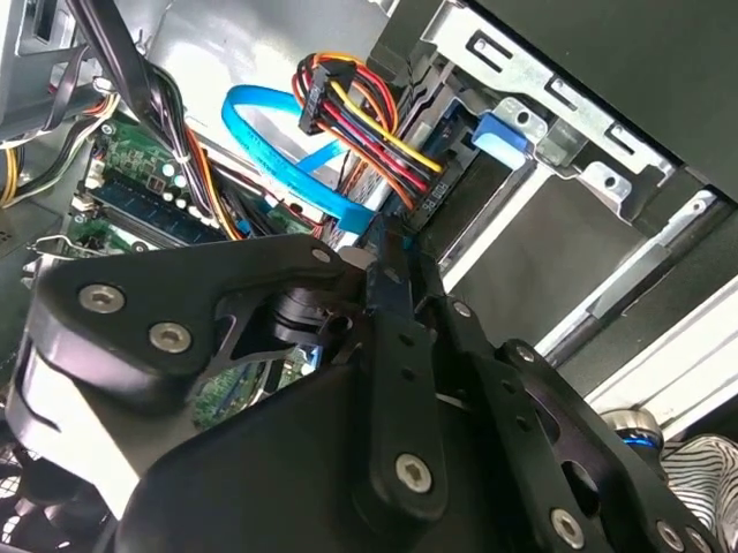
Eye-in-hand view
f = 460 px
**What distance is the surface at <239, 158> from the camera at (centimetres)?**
30.8

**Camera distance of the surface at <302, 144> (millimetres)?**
299

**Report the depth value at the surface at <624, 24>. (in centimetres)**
10.8

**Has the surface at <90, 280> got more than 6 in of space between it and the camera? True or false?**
false

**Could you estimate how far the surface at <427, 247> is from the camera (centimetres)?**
15.3

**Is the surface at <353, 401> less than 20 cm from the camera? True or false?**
true

